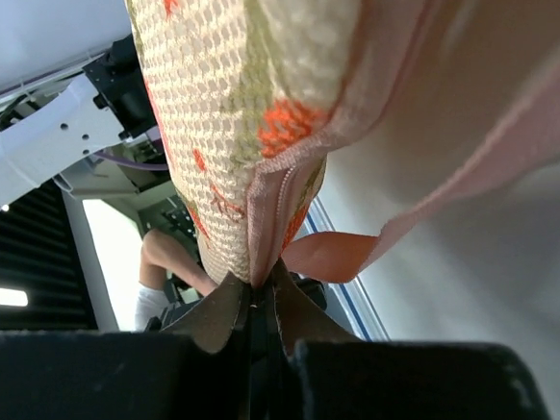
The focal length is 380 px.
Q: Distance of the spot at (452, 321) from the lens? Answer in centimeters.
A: 14.8cm, roughly.
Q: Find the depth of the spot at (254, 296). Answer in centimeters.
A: Somewhere near 10.1cm.
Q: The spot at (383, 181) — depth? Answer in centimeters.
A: The camera is 16.1cm from the spot at (383, 181).
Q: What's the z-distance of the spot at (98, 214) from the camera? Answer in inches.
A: Depth: 160.5in.
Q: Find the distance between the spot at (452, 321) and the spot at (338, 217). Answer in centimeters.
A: ~13.6cm
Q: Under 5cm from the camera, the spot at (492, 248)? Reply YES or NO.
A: NO
